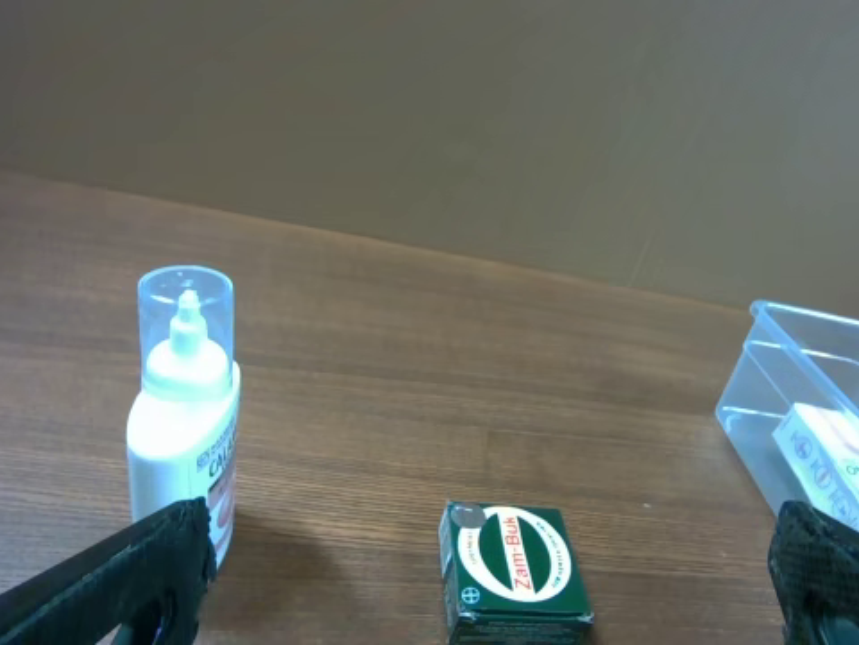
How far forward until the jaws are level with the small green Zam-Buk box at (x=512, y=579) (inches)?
Roughly 4.3 inches.
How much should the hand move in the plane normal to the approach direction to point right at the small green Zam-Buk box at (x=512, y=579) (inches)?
0.3 inches right / 5.6 inches down.
